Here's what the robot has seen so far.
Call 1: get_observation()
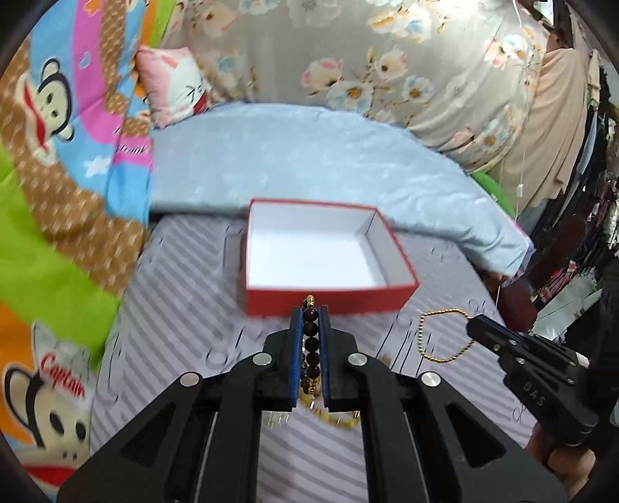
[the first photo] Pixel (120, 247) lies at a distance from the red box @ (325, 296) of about 36.4 cm.
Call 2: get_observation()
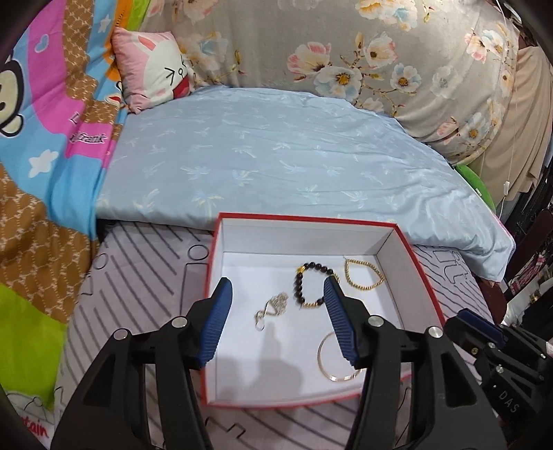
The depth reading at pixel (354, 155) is 47.6 cm.
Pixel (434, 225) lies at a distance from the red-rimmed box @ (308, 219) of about 29.6 cm.
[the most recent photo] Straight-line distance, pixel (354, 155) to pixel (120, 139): 57.0 cm.
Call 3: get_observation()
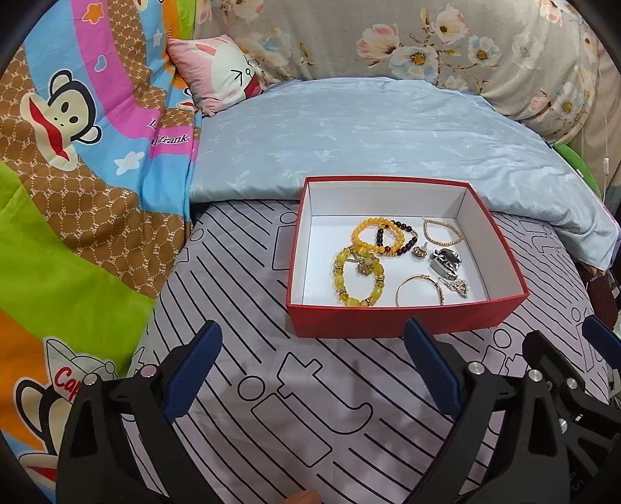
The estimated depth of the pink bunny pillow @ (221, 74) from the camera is 61.1 cm.
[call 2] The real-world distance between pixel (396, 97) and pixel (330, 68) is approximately 36.6 cm.
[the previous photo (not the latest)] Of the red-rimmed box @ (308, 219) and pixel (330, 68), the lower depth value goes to the red-rimmed box @ (308, 219).
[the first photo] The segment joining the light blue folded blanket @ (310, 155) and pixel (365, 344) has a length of 51.8 cm.
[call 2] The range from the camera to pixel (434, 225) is 33.8 cm.
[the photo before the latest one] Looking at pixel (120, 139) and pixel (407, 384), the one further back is pixel (120, 139).
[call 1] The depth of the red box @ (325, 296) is 27.7 cm.
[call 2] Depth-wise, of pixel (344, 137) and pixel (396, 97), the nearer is pixel (344, 137).
